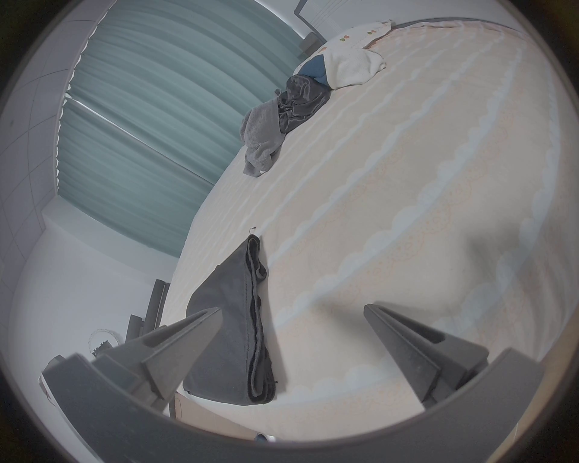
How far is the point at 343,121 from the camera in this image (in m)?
0.222

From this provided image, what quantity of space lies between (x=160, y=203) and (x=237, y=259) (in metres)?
2.057

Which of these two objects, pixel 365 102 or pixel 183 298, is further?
pixel 183 298

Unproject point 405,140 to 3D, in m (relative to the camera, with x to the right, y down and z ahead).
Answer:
(0.120, -0.095, 0.124)

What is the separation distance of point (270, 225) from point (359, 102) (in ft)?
0.885

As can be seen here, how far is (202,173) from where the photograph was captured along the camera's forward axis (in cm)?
149.1

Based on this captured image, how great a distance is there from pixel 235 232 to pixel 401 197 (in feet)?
1.040

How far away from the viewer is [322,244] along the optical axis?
0.153 metres

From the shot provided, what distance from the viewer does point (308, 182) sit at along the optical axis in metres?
0.219

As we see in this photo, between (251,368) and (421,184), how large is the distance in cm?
22.6

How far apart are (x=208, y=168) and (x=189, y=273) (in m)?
1.317

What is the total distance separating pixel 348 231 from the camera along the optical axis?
0.137 m

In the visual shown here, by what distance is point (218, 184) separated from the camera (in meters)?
1.130

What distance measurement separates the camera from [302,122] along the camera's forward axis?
0.360m

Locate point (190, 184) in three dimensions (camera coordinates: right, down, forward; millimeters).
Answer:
(-1102, -531, 1533)

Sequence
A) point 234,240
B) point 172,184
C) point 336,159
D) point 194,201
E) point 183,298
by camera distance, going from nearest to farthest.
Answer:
point 336,159 → point 234,240 → point 183,298 → point 172,184 → point 194,201

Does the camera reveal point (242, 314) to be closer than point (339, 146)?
Yes

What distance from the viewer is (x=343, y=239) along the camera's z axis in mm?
138

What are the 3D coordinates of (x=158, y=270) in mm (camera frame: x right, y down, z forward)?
(-2043, 606, 1957)

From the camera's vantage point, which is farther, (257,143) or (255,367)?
(257,143)

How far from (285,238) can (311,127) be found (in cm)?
26.9

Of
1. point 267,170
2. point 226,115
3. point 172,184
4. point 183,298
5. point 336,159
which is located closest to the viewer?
point 336,159

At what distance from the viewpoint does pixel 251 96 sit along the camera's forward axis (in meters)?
1.102
